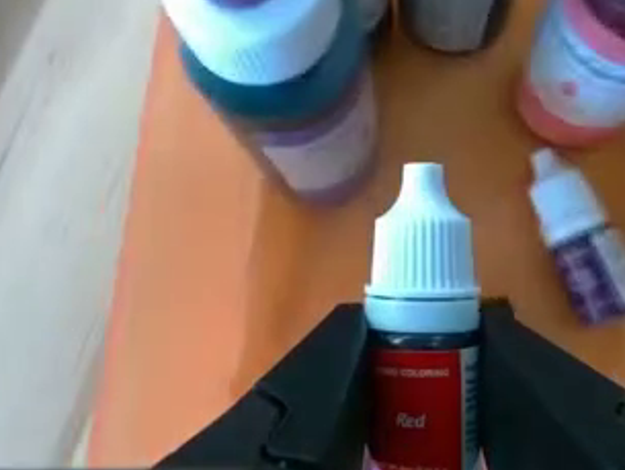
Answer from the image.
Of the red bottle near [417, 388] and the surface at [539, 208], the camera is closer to the red bottle near [417, 388].
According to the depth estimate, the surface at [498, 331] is 9 cm from the camera.
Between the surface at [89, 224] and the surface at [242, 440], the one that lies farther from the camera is the surface at [89, 224].
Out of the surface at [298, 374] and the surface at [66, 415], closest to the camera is the surface at [298, 374].
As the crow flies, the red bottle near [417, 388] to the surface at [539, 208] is 10 cm.
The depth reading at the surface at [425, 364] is 9 cm.
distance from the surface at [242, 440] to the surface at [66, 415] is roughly 16 cm
